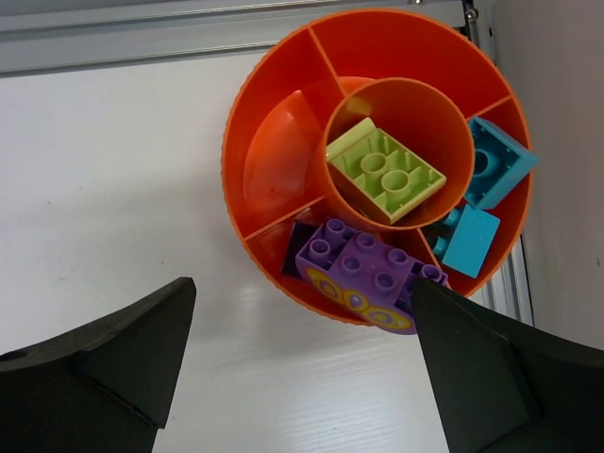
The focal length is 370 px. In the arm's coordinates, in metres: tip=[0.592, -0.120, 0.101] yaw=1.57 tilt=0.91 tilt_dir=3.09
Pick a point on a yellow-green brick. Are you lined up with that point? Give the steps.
Yellow-green brick: at (384, 174)
Where the gripper would land if lowered straight down: (298, 279)
Error right in the picture ≈ 0.040 m
Error up in the picture ≈ 0.050 m
Picture right, in the arm's axes = (cos(yaw), sin(yaw)) = (cos(1.57), sin(1.57)) = (0.001, 1.000)
Picture up, in the arm's axes = (-sin(yaw), cos(yaw)) = (-1.000, 0.001)
Move = error right × picture right + error up × picture up = 0.040 × (0.001, 1.000) + 0.050 × (-1.000, 0.001) = (-0.050, 0.040) m
Goal = tip + move = (0.592, -0.120) + (-0.050, 0.040) = (0.542, -0.080) m
Length of the move = √((-0.050)² + 0.040²) = 0.064 m
Lined up (within 0.02 m)? 0.064 ≥ 0.02, so no
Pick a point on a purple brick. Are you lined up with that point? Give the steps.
Purple brick: at (368, 274)
Where the gripper would land if lowered straight down: (298, 279)
Error right in the picture ≈ 0.027 m
Error up in the picture ≈ 0.004 m
Picture right, in the arm's axes = (cos(yaw), sin(yaw)) = (cos(1.57), sin(1.57)) = (0.001, 1.000)
Picture up, in the arm's axes = (-sin(yaw), cos(yaw)) = (-1.000, 0.001)
Move = error right × picture right + error up × picture up = 0.027 × (0.001, 1.000) + 0.004 × (-1.000, 0.001) = (-0.004, 0.027) m
Goal = tip + move = (0.592, -0.120) + (-0.004, 0.027) = (0.588, -0.093) m
Length of the move = √((-0.004)² + 0.027²) = 0.027 m
Lined up (within 0.02 m)? 0.027 ≥ 0.02, so no
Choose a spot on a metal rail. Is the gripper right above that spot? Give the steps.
Metal rail: at (142, 42)
Where the gripper would land if lowered straight down: (298, 279)
Error right in the picture ≈ -0.108 m
Error up in the picture ≈ 0.164 m
Picture right, in the arm's axes = (cos(yaw), sin(yaw)) = (cos(1.57), sin(1.57)) = (0.001, 1.000)
Picture up, in the arm's axes = (-sin(yaw), cos(yaw)) = (-1.000, 0.001)
Move = error right × picture right + error up × picture up = -0.108 × (0.001, 1.000) + 0.164 × (-1.000, 0.001) = (-0.164, -0.108) m
Goal = tip + move = (0.592, -0.120) + (-0.164, -0.108) = (0.428, -0.228) m
Length of the move = √((-0.164)² + (-0.108)²) = 0.196 m
Lined up (within 0.02 m)? 0.196 ≥ 0.02, so no
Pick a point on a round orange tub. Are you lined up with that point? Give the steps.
Round orange tub: at (235, 142)
Where the gripper would land if lowered straight down: (298, 279)
Error right in the picture ≈ -0.032 m
Error up in the picture ≈ 0.068 m
Picture right, in the arm's axes = (cos(yaw), sin(yaw)) = (cos(1.57), sin(1.57)) = (0.001, 1.000)
Picture up, in the arm's axes = (-sin(yaw), cos(yaw)) = (-1.000, 0.001)
Move = error right × picture right + error up × picture up = -0.032 × (0.001, 1.000) + 0.068 × (-1.000, 0.001) = (-0.068, -0.032) m
Goal = tip + move = (0.592, -0.120) + (-0.068, -0.032) = (0.524, -0.152) m
Length of the move = √((-0.068)² + (-0.032)²) = 0.075 m
Lined up (within 0.02 m)? 0.075 ≥ 0.02, so no
